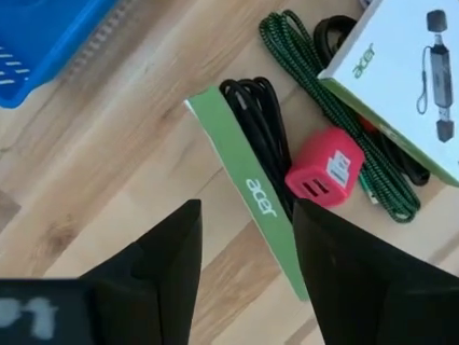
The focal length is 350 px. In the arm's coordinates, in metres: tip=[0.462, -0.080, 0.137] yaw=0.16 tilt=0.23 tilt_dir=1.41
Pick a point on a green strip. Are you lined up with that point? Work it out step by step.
Green strip: pixel (252, 196)
Going straight down, the gripper lands at: (233, 179)
Gap right in the image ≈ 0.010 m
Gap up in the image ≈ -0.009 m
Image right, in the arm's axes = (cos(yaw), sin(yaw)) = (cos(0.16), sin(0.16)) = (0.987, 0.159)
Image up, in the arm's axes = (-sin(yaw), cos(yaw)) = (-0.159, 0.987)
Move = gap right × image right + gap up × image up = 0.010 × (0.987, 0.159) + (-0.009) × (-0.159, 0.987) = (0.011, -0.007) m
Target = tip + move = (0.462, -0.080) + (0.011, -0.007) = (0.473, -0.087) m
Distance to move = √(0.011² + (-0.007)²) = 0.013 m
Lined up (within 0.02 m)? 0.013 < 0.02, so yes
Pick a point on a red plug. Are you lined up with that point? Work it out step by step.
Red plug: pixel (327, 168)
Going straight down, the gripper lands at: (233, 179)
Gap right in the image ≈ 0.059 m
Gap up in the image ≈ -0.002 m
Image right, in the arm's axes = (cos(yaw), sin(yaw)) = (cos(0.16), sin(0.16)) = (0.987, 0.159)
Image up, in the arm's axes = (-sin(yaw), cos(yaw)) = (-0.159, 0.987)
Move = gap right × image right + gap up × image up = 0.059 × (0.987, 0.159) + (-0.002) × (-0.159, 0.987) = (0.059, 0.007) m
Target = tip + move = (0.462, -0.080) + (0.059, 0.007) = (0.521, -0.073) m
Distance to move = √(0.059² + 0.007²) = 0.059 m
Lined up (within 0.02 m)? 0.059 ≥ 0.02, so no
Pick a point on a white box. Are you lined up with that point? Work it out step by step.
White box: pixel (425, 59)
Going straight down, the gripper lands at: (233, 179)
Gap right in the image ≈ 0.115 m
Gap up in the image ≈ 0.060 m
Image right, in the arm's axes = (cos(yaw), sin(yaw)) = (cos(0.16), sin(0.16)) = (0.987, 0.159)
Image up, in the arm's axes = (-sin(yaw), cos(yaw)) = (-0.159, 0.987)
Move = gap right × image right + gap up × image up = 0.115 × (0.987, 0.159) + 0.060 × (-0.159, 0.987) = (0.104, 0.078) m
Target = tip + move = (0.462, -0.080) + (0.104, 0.078) = (0.566, -0.002) m
Distance to move = √(0.104² + 0.078²) = 0.130 m
Lined up (within 0.02 m)? 0.130 ≥ 0.02, so no
